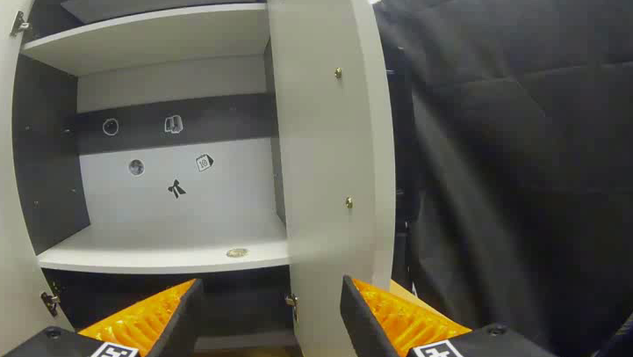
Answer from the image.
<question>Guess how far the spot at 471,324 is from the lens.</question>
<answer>71.1 cm</answer>
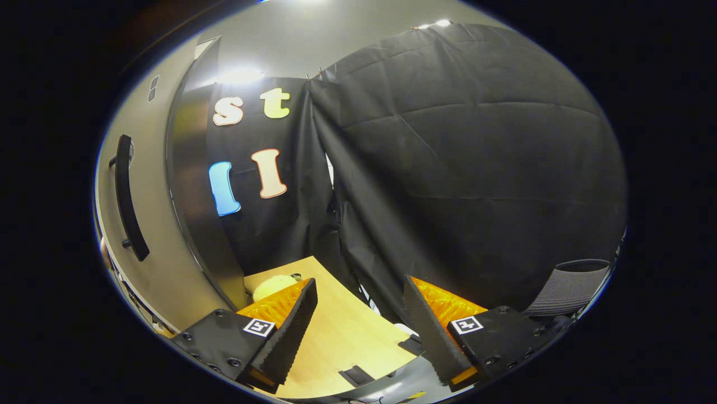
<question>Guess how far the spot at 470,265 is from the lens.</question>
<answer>49.9 cm</answer>
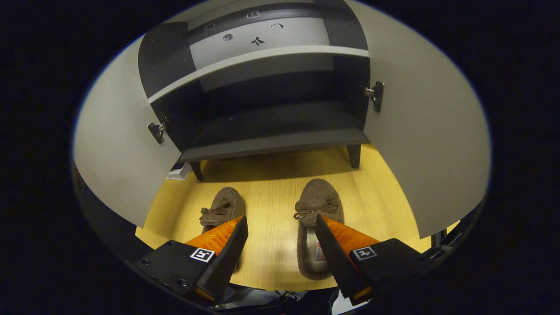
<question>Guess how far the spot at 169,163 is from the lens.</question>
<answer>24.5 cm</answer>
